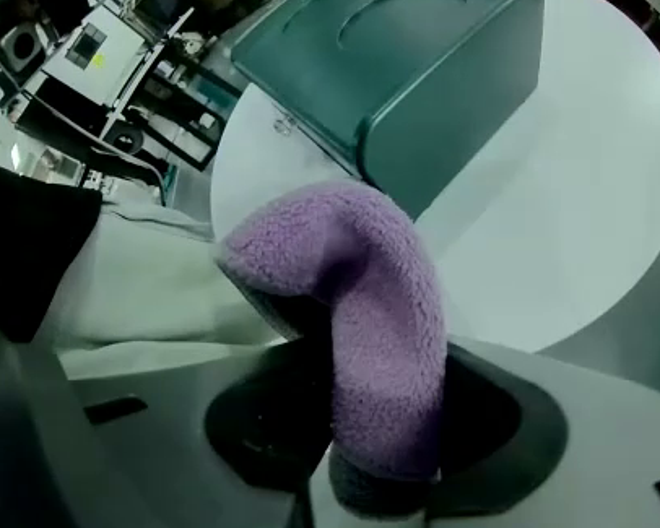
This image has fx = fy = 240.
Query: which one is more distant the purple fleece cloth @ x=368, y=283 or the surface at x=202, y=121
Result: The surface at x=202, y=121 lies farther out.
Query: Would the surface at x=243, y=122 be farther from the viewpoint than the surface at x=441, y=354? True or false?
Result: true
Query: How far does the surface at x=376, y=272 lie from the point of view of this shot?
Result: Estimated at 3.0 inches.
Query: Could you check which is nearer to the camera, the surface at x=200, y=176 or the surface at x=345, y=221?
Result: The nearer one is the surface at x=345, y=221.
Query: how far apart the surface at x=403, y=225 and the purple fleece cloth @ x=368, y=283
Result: ~0.9 inches
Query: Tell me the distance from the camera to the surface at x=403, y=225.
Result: Somewhere near 2.8 inches.
